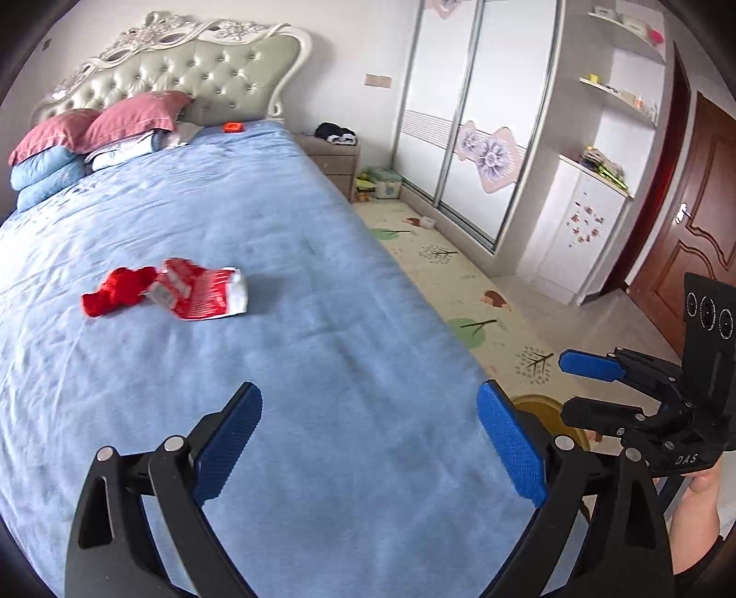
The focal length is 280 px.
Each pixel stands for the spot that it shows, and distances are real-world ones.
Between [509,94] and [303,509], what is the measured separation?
5.314ft

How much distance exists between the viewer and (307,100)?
1.504 meters

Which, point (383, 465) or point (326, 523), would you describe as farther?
point (383, 465)

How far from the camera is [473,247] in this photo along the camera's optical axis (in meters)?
1.449

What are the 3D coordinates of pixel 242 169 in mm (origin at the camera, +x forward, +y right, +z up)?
(634, -337, 366)

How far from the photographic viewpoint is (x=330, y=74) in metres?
1.420

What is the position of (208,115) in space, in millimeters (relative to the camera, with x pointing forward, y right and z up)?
(1206, -972, 1163)

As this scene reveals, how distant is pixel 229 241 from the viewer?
37.0 cm

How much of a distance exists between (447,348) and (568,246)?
1.336m

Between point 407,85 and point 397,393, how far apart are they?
2218 mm

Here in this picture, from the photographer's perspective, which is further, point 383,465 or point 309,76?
point 309,76

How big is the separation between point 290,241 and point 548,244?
135.8cm

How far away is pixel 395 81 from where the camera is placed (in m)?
1.588

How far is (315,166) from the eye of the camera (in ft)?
2.366

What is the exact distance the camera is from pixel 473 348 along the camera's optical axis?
991mm

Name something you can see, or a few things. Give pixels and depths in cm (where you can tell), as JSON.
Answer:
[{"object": "brown door", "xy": [690, 239]}, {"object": "blue bed", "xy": [322, 276], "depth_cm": 34.0}, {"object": "yellow trash bin", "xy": [548, 407], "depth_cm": 53.3}, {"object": "sliding wardrobe", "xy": [460, 138], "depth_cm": 137.7}, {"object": "tufted headboard", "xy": [207, 78]}, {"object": "red-and-white snack wrapper", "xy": [198, 297], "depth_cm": 26.8}]

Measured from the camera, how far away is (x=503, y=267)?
4.594 feet

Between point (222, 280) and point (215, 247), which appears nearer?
point (222, 280)
